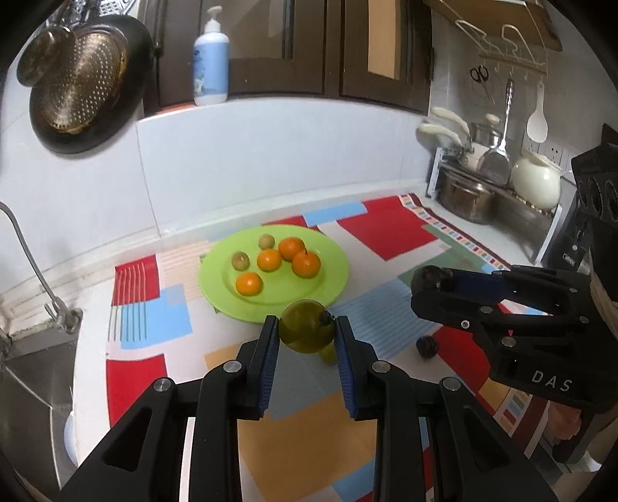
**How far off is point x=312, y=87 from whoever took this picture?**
402mm

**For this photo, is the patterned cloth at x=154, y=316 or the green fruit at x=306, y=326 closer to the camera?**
the green fruit

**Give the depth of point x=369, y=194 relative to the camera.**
538mm

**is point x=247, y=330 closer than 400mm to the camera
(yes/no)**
yes

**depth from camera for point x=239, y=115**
321mm

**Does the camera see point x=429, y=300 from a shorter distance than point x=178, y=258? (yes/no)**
yes

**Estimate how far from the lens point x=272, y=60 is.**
333mm

